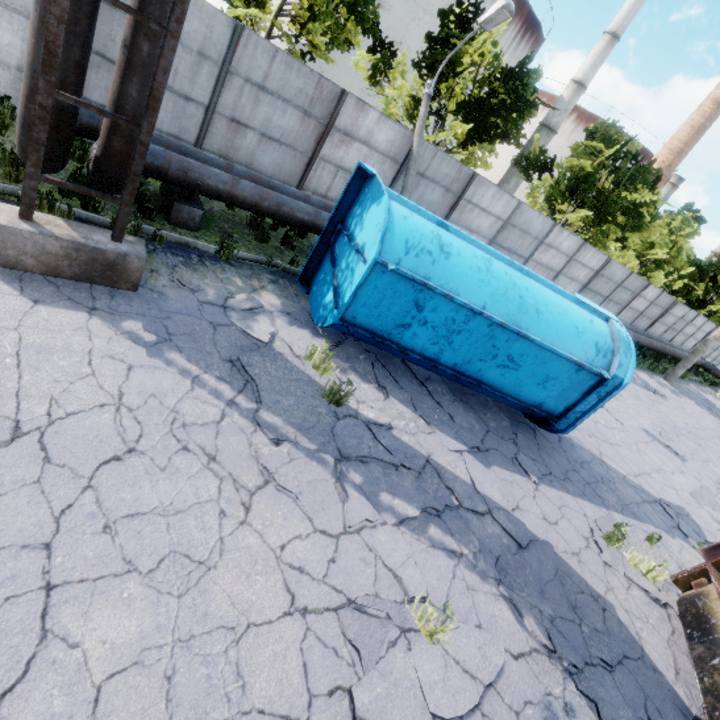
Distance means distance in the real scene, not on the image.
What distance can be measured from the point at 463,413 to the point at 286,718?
19.4 feet

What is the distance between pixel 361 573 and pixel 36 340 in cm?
433

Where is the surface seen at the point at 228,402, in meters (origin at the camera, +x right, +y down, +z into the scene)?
(-1.68, 0.52, 5.39)

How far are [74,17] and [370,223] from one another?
173 inches

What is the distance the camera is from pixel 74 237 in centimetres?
535

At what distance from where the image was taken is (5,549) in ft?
10.3

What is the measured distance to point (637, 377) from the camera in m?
20.3

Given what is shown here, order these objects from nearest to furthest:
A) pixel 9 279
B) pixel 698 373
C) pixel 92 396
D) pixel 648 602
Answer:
pixel 92 396
pixel 9 279
pixel 648 602
pixel 698 373

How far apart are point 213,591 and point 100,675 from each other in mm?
901

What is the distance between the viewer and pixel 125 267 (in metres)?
5.79

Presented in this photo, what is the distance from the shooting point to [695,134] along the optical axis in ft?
226

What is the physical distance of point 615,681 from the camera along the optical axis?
5168 mm

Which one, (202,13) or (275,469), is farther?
(202,13)

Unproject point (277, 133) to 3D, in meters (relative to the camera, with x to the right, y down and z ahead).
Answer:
(-2.16, -5.91, 10.63)

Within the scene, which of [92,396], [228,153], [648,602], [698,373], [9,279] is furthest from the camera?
[698,373]

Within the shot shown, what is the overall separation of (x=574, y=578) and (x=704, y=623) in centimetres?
187

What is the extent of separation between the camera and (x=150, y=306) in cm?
605

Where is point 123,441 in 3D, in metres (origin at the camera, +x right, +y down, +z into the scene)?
(-2.37, 0.80, 4.25)

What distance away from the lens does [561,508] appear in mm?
7515

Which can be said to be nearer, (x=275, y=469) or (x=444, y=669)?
(x=444, y=669)

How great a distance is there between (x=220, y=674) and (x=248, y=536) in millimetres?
1114

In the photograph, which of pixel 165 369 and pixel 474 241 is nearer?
pixel 165 369

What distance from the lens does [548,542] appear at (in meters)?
6.16
